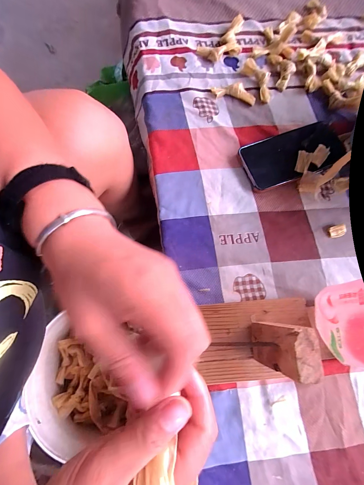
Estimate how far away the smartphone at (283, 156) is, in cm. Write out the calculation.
Edges: (245, 172), (340, 139)
Real span parallel to the image plane: about 15.9 cm
Apparent span = sqrt((340 - 245)^2 + (172 - 139)^2) = 101 px
Focal length: about 250 px
Distance = focal length * real span / apparent span = 250 * 15.9 / 101 = 39.4 cm
